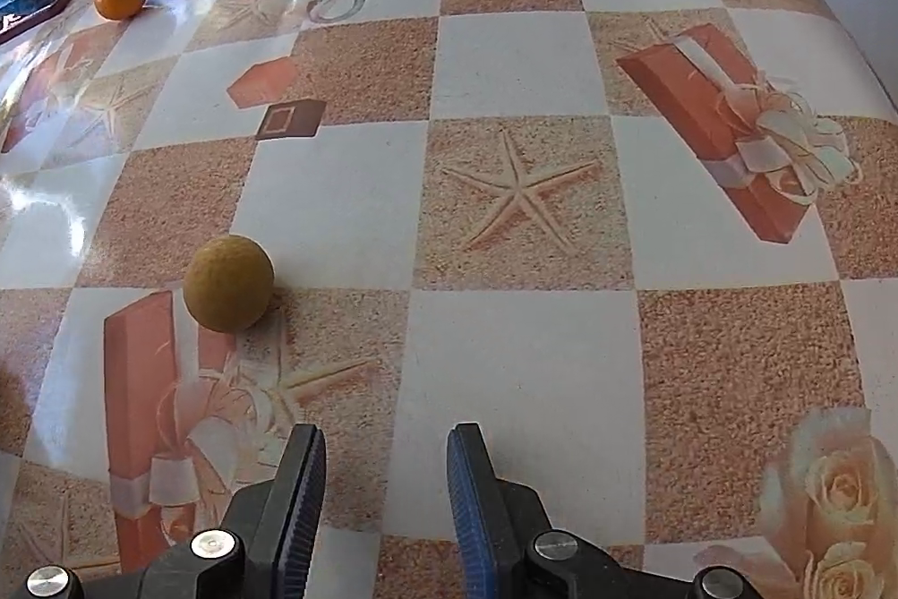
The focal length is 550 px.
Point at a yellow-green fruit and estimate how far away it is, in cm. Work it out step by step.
Pixel: (233, 274)
Edges: (213, 329), (244, 237)
Size in pixels = √((244 - 213)² + (329 - 237)²) = 97 px
Actual size ≈ 2.6 cm
Distance = focal length · actual size / size in pixels = 550 · 2.6 / 97 = 14.7 cm
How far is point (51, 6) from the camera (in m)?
0.331
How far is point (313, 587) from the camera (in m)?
0.117
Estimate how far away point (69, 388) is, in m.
0.160
